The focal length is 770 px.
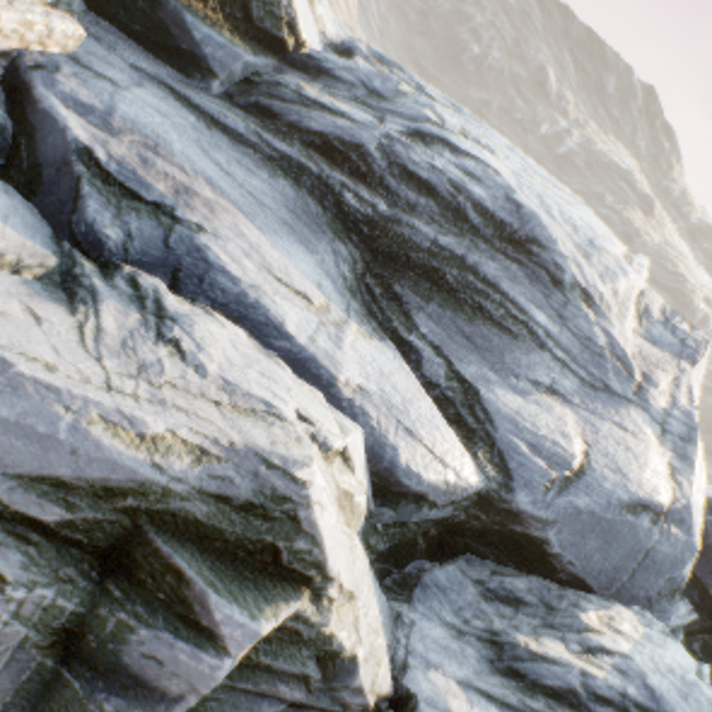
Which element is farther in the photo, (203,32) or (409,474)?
(203,32)

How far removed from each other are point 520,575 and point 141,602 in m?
7.85

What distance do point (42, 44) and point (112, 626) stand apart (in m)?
10.1

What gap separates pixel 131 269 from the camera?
32.6 ft

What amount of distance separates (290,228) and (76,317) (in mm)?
6188

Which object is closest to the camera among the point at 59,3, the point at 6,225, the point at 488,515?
the point at 6,225

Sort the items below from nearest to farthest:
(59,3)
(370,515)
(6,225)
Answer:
(6,225), (370,515), (59,3)

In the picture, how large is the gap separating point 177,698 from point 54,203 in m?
7.20

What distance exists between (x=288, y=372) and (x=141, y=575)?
153 inches

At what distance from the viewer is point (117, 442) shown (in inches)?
257

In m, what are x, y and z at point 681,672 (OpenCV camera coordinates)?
(5.46, 5.29, 12.31)

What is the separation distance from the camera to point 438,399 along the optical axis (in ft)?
42.9

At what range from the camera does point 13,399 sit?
6.22m

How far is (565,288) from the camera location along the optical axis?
16408 millimetres

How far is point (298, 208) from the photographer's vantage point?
1456 cm

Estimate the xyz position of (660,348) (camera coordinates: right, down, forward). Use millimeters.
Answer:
(7136, -150, 17605)

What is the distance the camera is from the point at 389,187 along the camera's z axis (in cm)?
1582

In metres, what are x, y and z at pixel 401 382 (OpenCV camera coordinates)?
(0.75, 0.43, 12.03)

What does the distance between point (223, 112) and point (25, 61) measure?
3872 millimetres

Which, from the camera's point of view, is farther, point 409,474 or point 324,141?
point 324,141

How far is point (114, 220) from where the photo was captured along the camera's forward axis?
1063 cm

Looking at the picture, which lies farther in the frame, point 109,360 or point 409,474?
point 409,474

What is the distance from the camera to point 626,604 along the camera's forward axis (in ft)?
44.2
